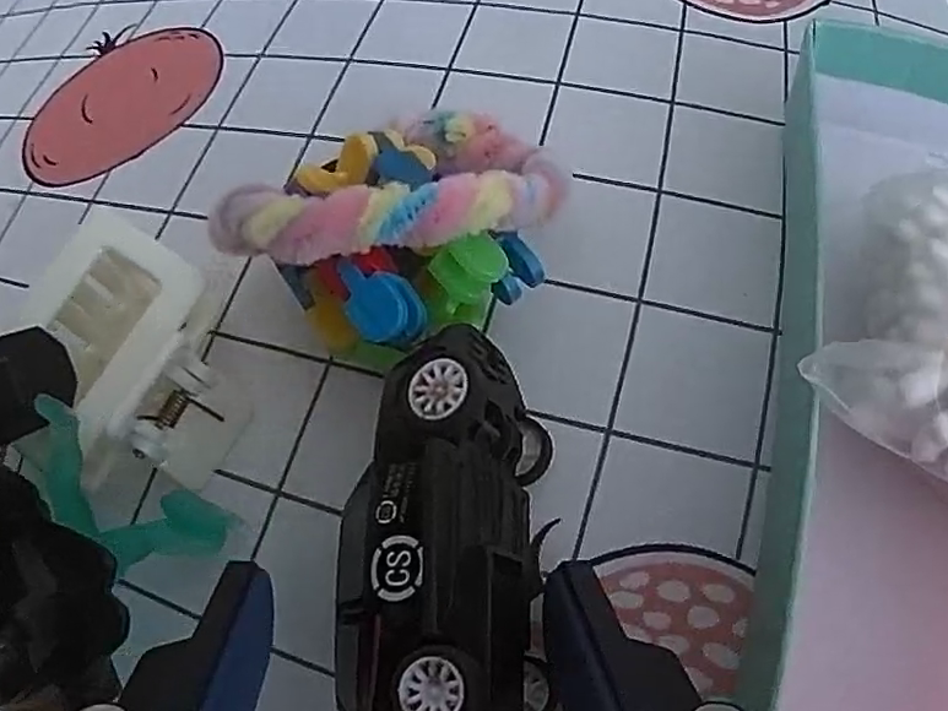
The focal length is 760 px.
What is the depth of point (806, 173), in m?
0.126
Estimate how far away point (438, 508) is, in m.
0.109
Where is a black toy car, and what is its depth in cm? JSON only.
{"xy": [438, 683], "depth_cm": 9.7}
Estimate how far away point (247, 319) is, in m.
0.167
